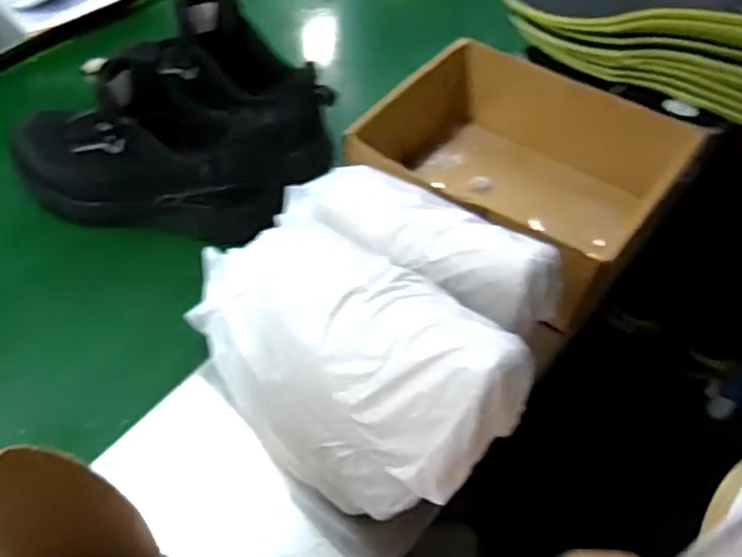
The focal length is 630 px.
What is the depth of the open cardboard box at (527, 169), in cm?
63.7
